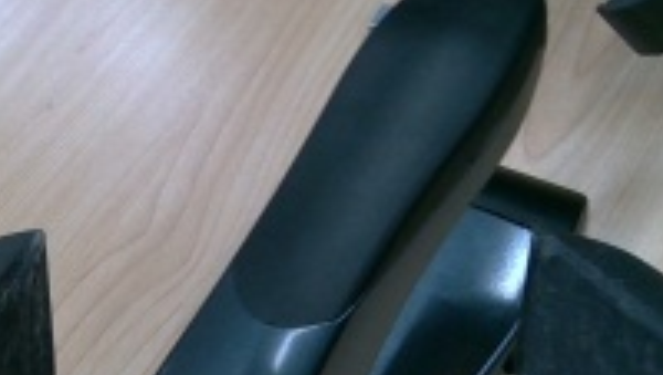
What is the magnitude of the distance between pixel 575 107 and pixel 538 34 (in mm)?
118

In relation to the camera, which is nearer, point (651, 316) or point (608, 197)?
point (651, 316)

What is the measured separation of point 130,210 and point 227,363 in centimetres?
16.6

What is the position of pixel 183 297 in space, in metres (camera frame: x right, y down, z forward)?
(-0.054, 0.040, 0.255)

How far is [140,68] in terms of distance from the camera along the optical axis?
334 mm

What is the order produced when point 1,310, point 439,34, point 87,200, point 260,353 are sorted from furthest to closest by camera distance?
point 87,200 → point 439,34 → point 260,353 → point 1,310

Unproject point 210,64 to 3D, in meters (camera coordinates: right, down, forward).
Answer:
(-0.055, -0.055, 0.324)

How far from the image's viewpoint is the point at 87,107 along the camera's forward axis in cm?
32.7

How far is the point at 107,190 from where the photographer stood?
294 millimetres

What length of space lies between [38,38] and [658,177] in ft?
0.970

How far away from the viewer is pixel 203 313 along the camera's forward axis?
0.459ft

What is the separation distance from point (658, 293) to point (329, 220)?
0.066 m

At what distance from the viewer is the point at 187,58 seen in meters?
0.330

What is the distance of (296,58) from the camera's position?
1.029ft

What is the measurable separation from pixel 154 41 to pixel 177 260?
128 mm

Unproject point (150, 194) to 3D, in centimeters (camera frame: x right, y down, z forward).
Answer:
(-7.4, 0.3, 28.7)

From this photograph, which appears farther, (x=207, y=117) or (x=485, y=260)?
(x=207, y=117)

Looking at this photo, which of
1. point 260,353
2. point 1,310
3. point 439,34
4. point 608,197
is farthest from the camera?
point 608,197

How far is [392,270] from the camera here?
0.455 ft

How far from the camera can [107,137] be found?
31.2 cm

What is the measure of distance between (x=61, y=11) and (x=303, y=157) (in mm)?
282

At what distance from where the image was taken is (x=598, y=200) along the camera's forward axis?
0.243 m

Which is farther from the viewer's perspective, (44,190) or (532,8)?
(44,190)
